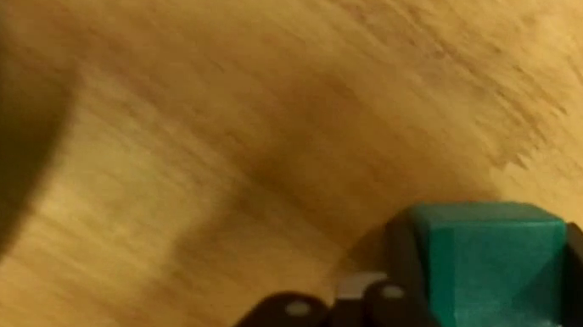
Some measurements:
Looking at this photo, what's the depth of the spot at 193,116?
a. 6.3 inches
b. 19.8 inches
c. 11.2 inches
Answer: a. 6.3 inches
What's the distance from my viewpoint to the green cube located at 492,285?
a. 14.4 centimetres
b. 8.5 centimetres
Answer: a. 14.4 centimetres
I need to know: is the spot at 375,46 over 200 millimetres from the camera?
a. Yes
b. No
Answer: b. No
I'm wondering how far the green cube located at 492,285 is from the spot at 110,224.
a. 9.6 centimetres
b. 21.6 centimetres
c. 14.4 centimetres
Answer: a. 9.6 centimetres
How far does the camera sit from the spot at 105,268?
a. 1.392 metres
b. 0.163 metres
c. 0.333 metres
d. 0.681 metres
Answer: b. 0.163 metres
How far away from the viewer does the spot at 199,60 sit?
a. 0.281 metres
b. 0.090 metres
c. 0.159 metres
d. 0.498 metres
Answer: c. 0.159 metres
